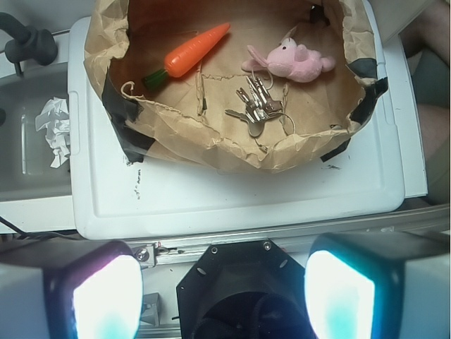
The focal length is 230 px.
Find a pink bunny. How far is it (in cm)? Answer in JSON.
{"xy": [294, 63], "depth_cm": 25.2}
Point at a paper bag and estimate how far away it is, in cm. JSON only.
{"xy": [177, 123], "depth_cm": 17.2}
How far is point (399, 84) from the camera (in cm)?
28.4
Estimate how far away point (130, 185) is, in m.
0.28
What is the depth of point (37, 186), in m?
0.29
